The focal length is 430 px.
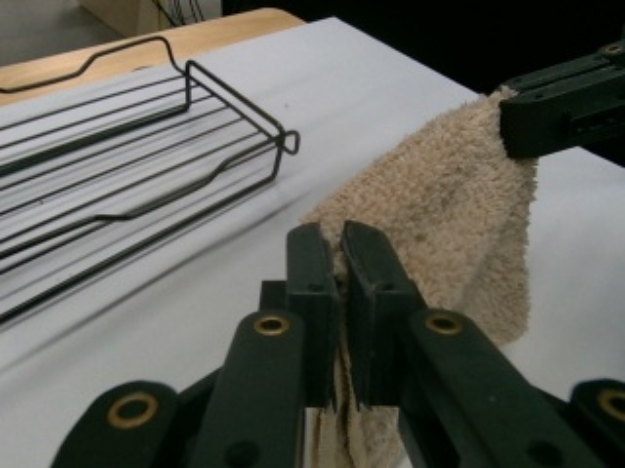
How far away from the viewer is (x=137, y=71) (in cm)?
37.8

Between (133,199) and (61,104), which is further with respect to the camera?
(61,104)

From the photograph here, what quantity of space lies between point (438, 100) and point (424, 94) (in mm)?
15

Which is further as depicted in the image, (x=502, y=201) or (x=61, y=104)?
(x=61, y=104)

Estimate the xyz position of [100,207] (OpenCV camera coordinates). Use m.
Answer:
(-0.136, -0.017, 0.264)

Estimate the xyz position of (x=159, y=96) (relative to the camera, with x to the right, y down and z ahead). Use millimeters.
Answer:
(-132, -118, 356)

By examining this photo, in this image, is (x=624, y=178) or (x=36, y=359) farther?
(x=624, y=178)

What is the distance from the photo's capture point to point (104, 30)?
1.632 m

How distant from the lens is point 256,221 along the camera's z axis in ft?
0.920

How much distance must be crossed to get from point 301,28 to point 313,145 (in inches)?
9.30

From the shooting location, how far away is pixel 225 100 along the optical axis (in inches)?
13.69

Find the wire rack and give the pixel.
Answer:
(71, 184)

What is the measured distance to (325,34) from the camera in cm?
50.7

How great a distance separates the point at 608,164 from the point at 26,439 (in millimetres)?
486

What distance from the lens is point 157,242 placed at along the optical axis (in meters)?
0.253

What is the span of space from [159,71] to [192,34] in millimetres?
131

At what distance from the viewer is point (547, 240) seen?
0.319 m

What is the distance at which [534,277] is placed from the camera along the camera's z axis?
0.956ft

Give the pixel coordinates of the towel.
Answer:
[450,213]
